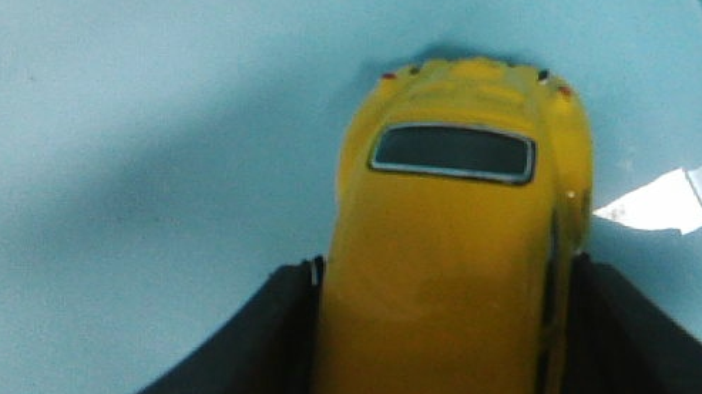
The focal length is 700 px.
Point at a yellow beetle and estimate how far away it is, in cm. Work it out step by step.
Location: (463, 189)
Endpoints: (323, 284), (566, 306)
Size in pixels = sqrt((566 - 323)^2 + (306 - 284)^2) = 244 px
Real size ≈ 4.1 cm
Distance = focal length * real size / size in pixels = 700 * 4.1 / 244 = 11.8 cm
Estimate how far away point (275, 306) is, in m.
0.10
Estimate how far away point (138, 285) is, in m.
0.16
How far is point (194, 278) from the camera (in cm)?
15.7
